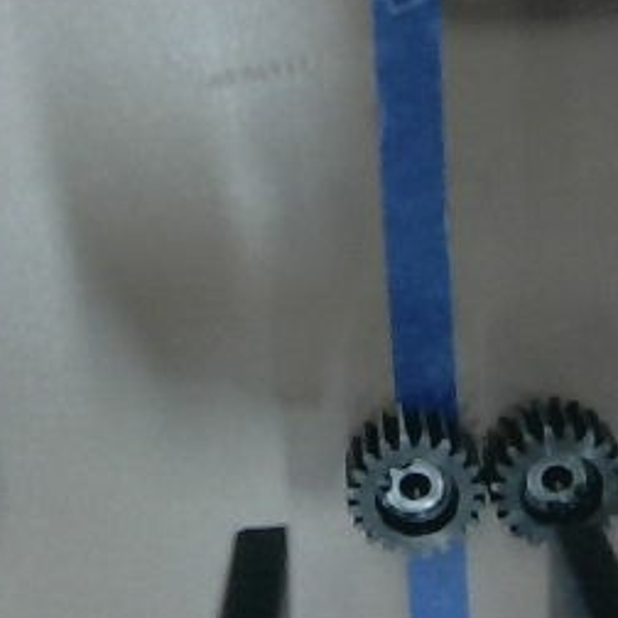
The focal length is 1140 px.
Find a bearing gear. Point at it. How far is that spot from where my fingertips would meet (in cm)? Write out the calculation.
Where the fingertips would meet: pixel (418, 594), depth ~ 16.0 cm
Bearing gear: pixel (413, 474), depth ~ 18.0 cm
Ahead = object depth - fingertip depth = 18.0 - 16.0 = 2.0 cm
Right of the fingertips ~ 0.1 cm
Down from the fingertips ~ -1.2 cm
Straight-line distance = sqrt(ahead**2 + right**2 + down**2) = sqrt(2.0**2 + 0.1**2 + (-1.2)**2) = 2.3 cm
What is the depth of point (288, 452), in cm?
18.6
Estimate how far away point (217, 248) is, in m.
0.177
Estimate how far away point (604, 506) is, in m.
0.176
